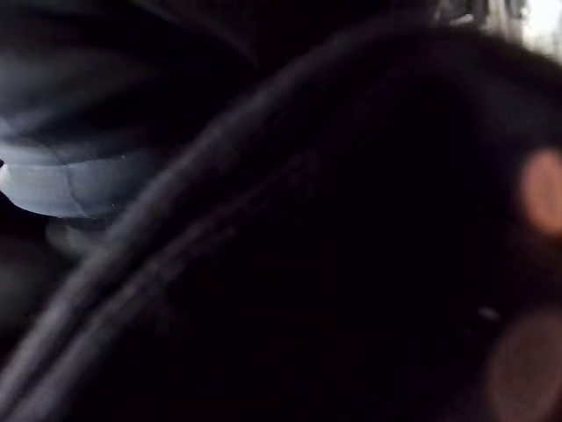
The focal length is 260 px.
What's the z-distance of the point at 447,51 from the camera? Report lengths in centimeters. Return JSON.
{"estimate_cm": 5.3}
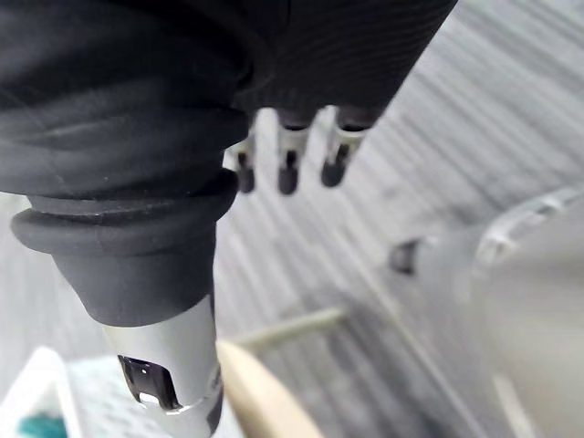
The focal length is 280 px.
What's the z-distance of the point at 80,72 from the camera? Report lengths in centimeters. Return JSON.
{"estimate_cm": 3.5}
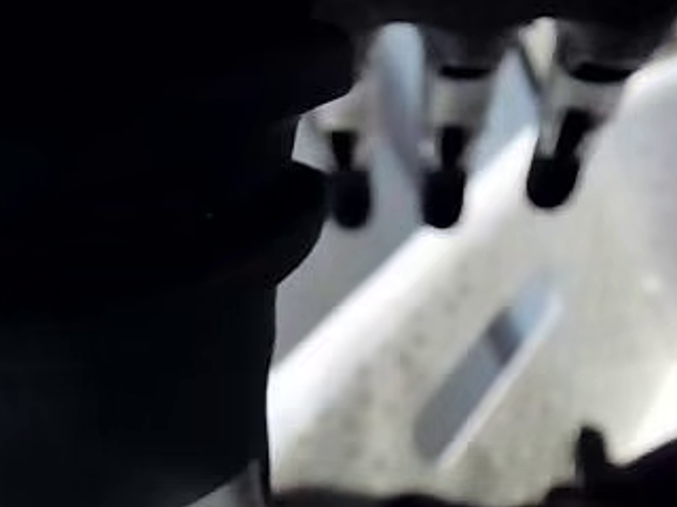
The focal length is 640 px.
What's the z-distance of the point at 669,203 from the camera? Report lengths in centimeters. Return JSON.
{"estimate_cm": 27.3}
